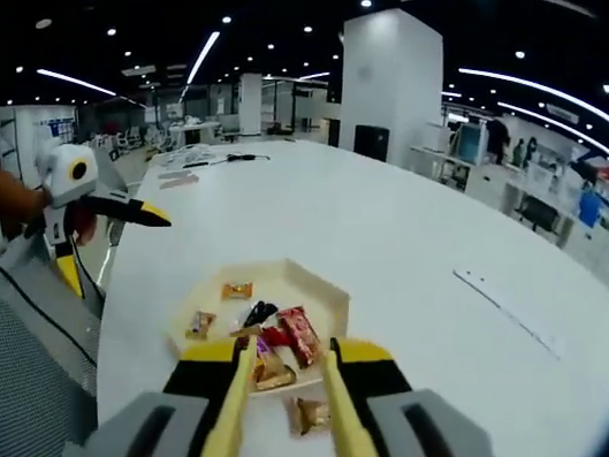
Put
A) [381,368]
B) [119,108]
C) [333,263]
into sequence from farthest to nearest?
[119,108]
[333,263]
[381,368]

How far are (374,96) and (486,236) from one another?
2.707 m

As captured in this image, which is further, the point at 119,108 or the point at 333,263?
the point at 119,108

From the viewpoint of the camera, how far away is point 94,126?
14.108 feet

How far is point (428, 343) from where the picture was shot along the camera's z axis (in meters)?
0.258

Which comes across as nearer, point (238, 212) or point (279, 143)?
point (238, 212)

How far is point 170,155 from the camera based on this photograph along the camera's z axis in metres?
1.128

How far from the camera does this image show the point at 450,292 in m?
0.345

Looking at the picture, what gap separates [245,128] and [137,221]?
6.446 metres

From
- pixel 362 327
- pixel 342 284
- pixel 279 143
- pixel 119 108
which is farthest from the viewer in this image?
pixel 119 108

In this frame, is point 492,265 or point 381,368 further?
point 492,265

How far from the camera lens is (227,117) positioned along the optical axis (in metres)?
5.711

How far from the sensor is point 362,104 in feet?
9.296

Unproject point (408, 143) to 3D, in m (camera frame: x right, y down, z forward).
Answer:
(1.305, -1.063, 2.709)

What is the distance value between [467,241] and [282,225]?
46.4 cm

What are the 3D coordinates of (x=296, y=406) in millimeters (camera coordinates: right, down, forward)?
(-5, 165, 181)

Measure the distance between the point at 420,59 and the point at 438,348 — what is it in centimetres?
336.2

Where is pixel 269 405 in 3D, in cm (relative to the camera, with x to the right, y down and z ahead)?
(-3.1, 17.1, 18.7)

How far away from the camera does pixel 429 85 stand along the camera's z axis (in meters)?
2.523

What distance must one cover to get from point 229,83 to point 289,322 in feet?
23.289

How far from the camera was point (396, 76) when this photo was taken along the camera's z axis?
7.461 ft

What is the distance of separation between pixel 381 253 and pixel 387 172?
73.4cm

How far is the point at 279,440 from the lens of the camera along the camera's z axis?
154 millimetres
